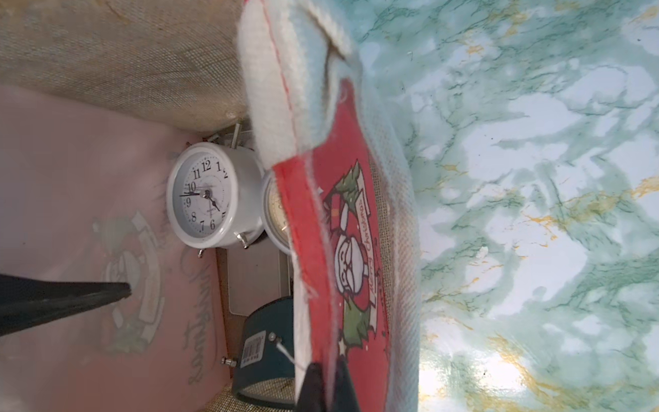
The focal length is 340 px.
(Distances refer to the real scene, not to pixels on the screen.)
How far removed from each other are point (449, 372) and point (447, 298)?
5.8cm

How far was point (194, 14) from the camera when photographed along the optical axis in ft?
0.438

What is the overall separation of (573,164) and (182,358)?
349mm

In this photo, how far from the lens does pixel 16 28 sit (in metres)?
0.124

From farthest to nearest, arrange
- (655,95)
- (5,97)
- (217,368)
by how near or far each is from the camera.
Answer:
(217,368) → (655,95) → (5,97)

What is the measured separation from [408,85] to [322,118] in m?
0.247

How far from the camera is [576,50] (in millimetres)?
273

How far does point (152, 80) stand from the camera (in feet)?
0.628

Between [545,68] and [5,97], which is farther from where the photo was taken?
[545,68]

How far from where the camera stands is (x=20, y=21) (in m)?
0.120

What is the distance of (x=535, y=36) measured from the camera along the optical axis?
27.9 cm

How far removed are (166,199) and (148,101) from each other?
0.080 m

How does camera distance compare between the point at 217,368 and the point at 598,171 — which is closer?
the point at 598,171

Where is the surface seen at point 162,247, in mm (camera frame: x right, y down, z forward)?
(-138, 32, 272)

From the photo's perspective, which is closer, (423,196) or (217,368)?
(423,196)

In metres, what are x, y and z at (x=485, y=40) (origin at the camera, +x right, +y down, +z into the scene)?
(0.130, -0.130, 0.286)

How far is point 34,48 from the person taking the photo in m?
0.139

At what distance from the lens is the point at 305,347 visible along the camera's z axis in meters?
0.085

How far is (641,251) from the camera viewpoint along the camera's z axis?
26.8cm

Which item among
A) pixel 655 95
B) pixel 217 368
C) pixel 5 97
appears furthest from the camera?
pixel 217 368

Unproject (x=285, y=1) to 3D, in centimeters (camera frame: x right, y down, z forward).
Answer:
(-0.9, -4.0, 6.9)

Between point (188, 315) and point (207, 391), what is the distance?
68 millimetres

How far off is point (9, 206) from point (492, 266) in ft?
1.063
